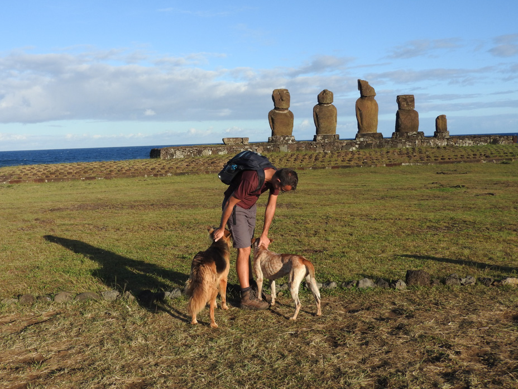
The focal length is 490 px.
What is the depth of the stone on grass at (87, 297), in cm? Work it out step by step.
Opposite edges: (74, 298), (100, 297)
True size ≈ 29.0 cm
Size in the image = sqrt((100 - 74)^2 + (298 - 297)^2) = 26 px
Distance = focal length * true size / size in the image = 490 * 29.0 / 26 = 546.5 cm
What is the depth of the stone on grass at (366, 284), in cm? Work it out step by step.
Opposite edges: (357, 284), (373, 282)
True size ≈ 20.1 cm
Size in the image = sqrt((373 - 357)^2 + (284 - 282)^2) = 16 px
Distance = focal length * true size / size in the image = 490 * 20.1 / 16 = 615.6 cm
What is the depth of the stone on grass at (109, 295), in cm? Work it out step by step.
Opposite edges: (101, 297), (119, 294)
True size ≈ 21.0 cm
Size in the image = sqrt((119 - 101)^2 + (297 - 294)^2) = 18 px
Distance = focal length * true size / size in the image = 490 * 21.0 / 18 = 571.7 cm
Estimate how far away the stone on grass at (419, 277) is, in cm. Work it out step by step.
Opposite edges: (405, 277), (430, 278)
True size ≈ 30.0 cm
Size in the image = sqrt((430 - 405)^2 + (278 - 277)^2) = 25 px
Distance = focal length * true size / size in the image = 490 * 30.0 / 25 = 588.0 cm
